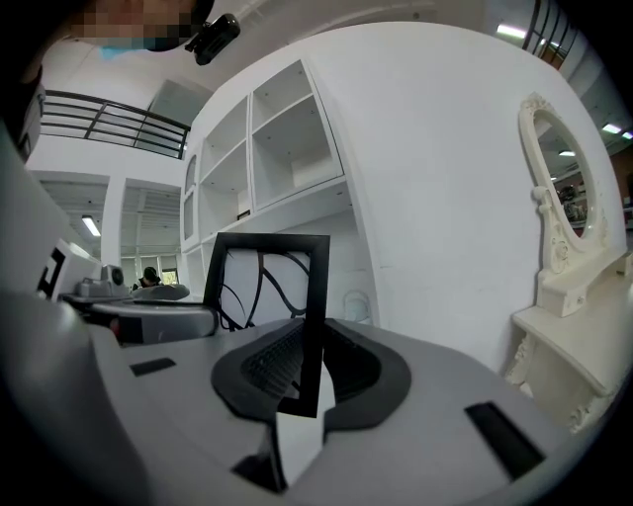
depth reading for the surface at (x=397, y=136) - 45cm
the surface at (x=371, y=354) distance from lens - 6cm
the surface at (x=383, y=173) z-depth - 49cm
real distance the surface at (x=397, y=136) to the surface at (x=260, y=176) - 53cm
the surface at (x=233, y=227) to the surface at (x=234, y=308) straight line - 44cm
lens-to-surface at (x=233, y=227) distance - 49cm
